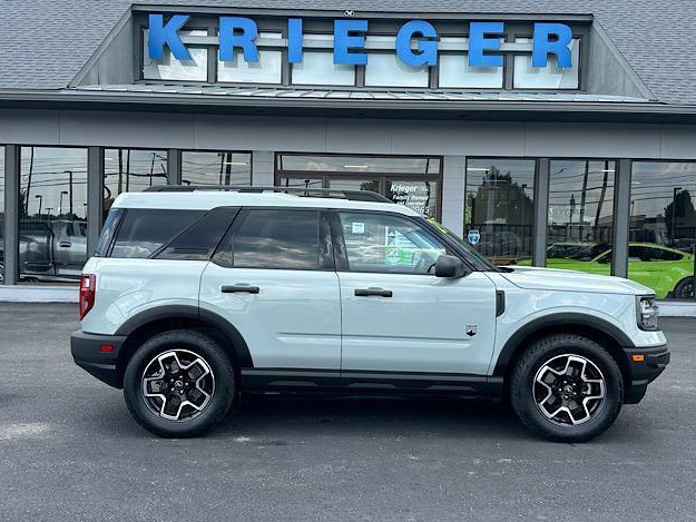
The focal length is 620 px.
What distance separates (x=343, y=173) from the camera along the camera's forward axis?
1221 cm

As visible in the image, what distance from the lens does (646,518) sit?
3.64 metres

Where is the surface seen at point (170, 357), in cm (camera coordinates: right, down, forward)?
(-139, 76, 488)

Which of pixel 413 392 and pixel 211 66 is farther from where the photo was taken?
pixel 211 66

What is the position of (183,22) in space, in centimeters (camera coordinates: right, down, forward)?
(-371, -536, 1396)

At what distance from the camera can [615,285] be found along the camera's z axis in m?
4.97

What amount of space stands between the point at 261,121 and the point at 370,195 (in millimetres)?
7351

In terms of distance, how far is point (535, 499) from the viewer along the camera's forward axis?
388 cm

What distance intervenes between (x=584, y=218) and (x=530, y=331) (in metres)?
8.03

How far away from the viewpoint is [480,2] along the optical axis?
15915mm

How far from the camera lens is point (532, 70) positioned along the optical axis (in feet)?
45.9

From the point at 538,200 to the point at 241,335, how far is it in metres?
8.68

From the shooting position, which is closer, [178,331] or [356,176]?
[178,331]

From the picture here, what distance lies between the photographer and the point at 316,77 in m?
14.1

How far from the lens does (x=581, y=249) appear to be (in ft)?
39.7

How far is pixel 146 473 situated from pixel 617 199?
1049 cm

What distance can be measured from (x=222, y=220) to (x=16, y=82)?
27.6ft

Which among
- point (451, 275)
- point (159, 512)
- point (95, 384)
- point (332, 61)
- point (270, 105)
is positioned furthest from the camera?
point (332, 61)

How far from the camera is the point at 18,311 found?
36.7ft

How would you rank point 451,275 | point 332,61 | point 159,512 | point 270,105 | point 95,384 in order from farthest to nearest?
1. point 332,61
2. point 270,105
3. point 95,384
4. point 451,275
5. point 159,512

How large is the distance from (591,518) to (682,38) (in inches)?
535

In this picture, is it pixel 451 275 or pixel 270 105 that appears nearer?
pixel 451 275

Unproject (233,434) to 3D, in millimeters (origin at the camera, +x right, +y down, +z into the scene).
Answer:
(-928, 1404, 5023)
